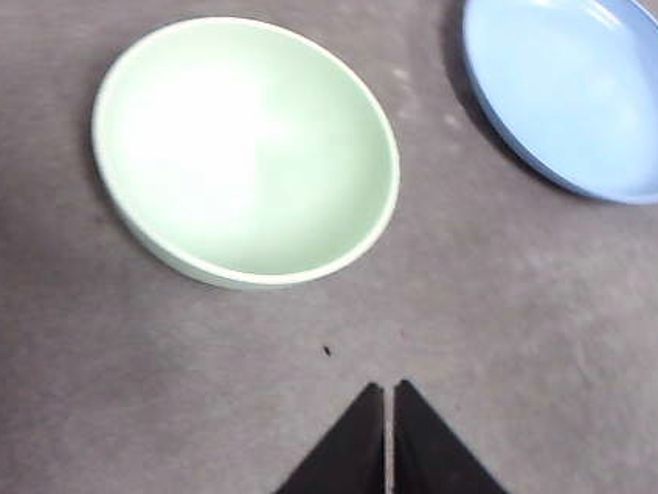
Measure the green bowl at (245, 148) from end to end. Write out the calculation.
True size: about 13.4 cm
Edge pixels: (181, 21), (309, 278)
Size in pixels = sqrt((309 - 181)^2 + (278 - 21)^2) = 287 px
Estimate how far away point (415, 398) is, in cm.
11.3
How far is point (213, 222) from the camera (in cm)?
34.8
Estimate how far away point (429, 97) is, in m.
0.448
